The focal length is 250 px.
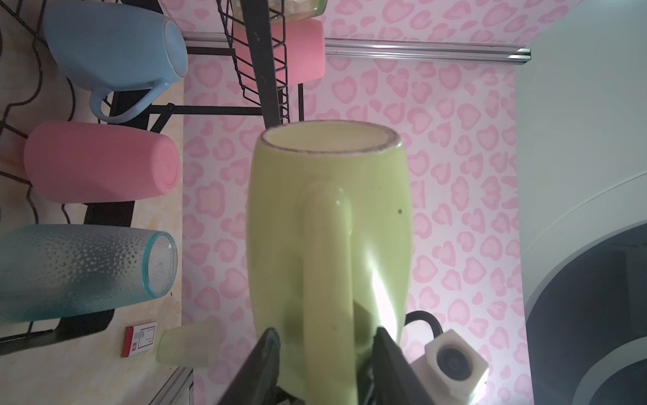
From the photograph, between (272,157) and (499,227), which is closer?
(272,157)

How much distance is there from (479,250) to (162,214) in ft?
2.690

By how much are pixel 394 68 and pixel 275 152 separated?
29.39 inches

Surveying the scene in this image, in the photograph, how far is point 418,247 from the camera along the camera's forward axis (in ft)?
2.318

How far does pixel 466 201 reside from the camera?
0.727 m

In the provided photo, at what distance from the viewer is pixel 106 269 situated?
0.679 ft

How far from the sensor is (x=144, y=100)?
283 mm

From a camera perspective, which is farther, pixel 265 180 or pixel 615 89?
pixel 615 89

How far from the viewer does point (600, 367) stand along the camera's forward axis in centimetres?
144.8

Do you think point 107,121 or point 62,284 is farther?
point 107,121

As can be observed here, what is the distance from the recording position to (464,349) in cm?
17.8

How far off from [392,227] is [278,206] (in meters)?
0.041

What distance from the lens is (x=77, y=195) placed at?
0.807 feet

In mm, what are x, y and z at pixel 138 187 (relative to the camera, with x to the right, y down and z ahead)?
(-183, -14, 250)

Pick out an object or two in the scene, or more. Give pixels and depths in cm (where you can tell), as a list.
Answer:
- smooth light blue mug [111,49]: 25.3 cm
- frosted green tumbler [189,343]: 48.0 cm
- small red-and-white card [141,339]: 41.1 cm
- dimpled translucent teal tumbler [73,266]: 20.2 cm
- handle [324,254]

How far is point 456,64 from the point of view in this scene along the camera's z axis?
2.372 feet

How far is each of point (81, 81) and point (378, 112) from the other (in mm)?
613

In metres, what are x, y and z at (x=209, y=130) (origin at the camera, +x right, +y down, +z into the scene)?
(-0.302, -0.178, 0.665)
